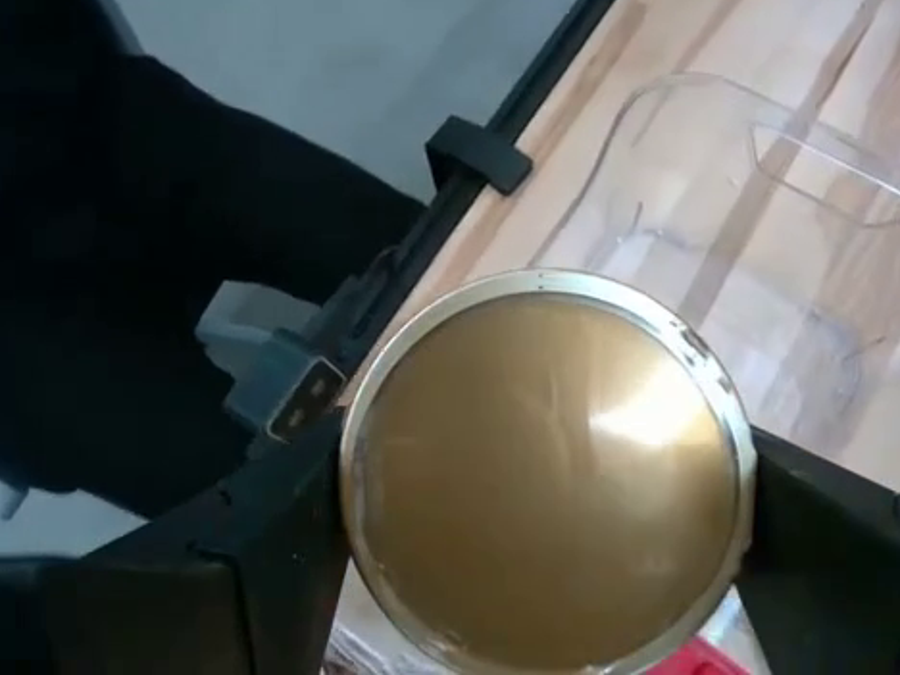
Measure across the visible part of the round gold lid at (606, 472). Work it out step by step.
Physical span ~ 5.7 cm
Edges: (341, 472), (754, 472)
Span in pixels = 754 - 341 = 413 px
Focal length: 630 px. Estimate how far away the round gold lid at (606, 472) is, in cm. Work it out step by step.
Distance from the camera = focal length * physical span / span in pixels = 630 * 5.7 / 413 = 8.7 cm
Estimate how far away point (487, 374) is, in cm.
8.4
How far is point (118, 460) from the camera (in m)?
0.60
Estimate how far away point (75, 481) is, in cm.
62.5
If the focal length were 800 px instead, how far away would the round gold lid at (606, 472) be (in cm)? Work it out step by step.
Distance from the camera = focal length * physical span / span in pixels = 800 * 5.7 / 413 = 11.0 cm
